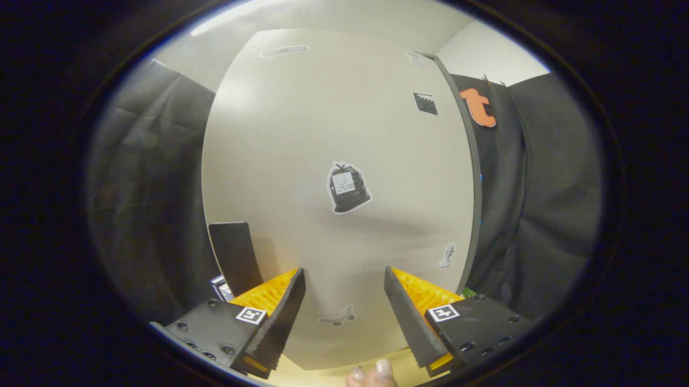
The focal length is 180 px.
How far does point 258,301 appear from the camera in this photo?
0.087 m

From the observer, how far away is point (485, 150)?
1.759 ft

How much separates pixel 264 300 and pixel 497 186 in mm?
823

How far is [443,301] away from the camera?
84 mm

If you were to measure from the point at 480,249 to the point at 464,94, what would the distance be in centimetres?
80.7

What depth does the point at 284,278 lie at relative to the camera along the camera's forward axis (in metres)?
0.130

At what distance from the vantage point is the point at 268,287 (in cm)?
11.1

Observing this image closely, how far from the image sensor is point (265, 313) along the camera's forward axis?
0.071 meters

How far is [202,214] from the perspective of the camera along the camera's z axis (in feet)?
1.721

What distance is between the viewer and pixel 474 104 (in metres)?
0.494

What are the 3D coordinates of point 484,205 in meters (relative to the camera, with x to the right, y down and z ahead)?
(0.571, 0.022, 0.588)

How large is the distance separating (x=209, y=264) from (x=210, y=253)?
54 mm

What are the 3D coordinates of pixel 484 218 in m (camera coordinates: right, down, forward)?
(0.581, 0.089, 0.595)

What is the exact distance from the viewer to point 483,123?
0.501 metres

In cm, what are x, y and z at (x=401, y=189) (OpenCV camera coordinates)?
(5.4, -1.3, 17.6)
